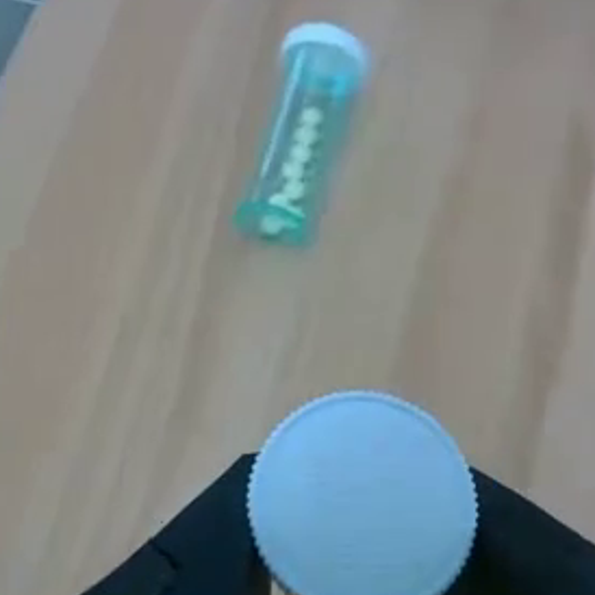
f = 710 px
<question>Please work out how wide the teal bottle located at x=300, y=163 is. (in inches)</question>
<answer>0.9 inches.</answer>
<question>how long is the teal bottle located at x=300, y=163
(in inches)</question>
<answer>2.6 inches.</answer>
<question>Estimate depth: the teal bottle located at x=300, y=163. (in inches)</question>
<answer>8.5 inches.</answer>
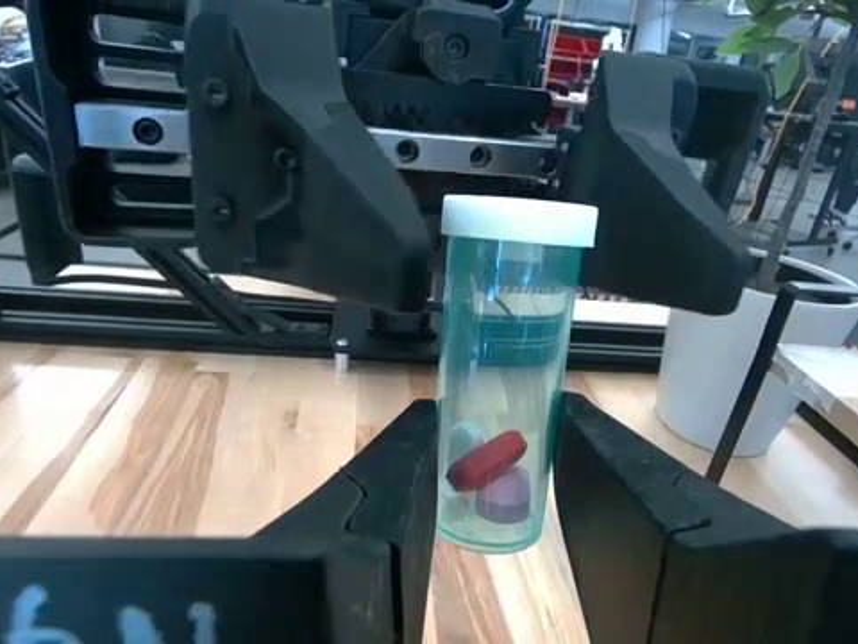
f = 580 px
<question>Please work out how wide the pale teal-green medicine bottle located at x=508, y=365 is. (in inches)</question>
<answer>0.9 inches.</answer>
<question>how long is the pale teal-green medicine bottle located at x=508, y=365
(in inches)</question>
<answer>2.6 inches.</answer>
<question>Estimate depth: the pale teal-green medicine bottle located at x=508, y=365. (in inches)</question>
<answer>4.0 inches.</answer>
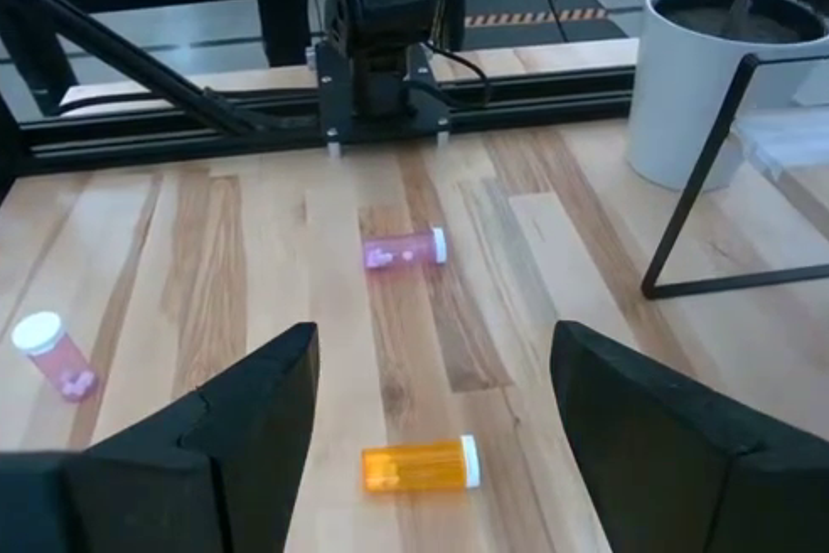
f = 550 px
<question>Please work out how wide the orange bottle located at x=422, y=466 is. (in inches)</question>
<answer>1.0 inches.</answer>
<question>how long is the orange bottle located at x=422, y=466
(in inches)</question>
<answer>2.5 inches.</answer>
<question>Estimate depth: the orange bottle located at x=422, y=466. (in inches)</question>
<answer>11.4 inches.</answer>
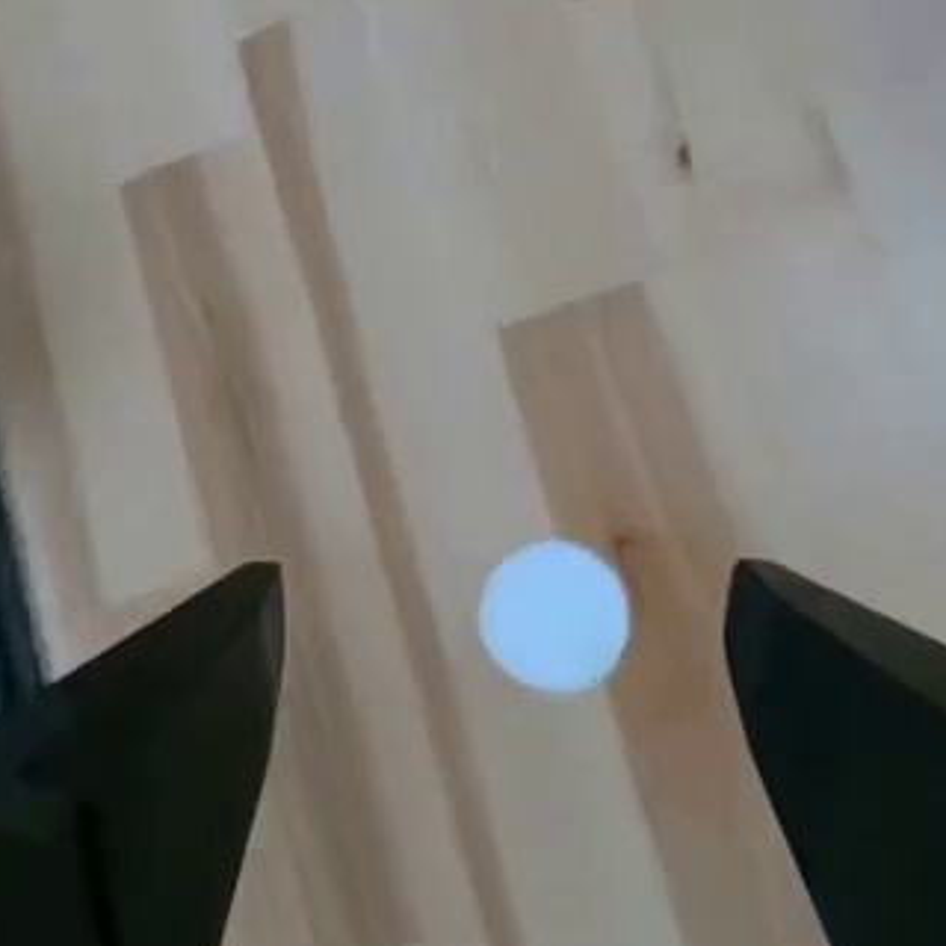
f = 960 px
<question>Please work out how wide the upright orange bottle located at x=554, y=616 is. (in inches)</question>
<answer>1.1 inches.</answer>
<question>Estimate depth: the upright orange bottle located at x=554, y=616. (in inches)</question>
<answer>6.7 inches.</answer>
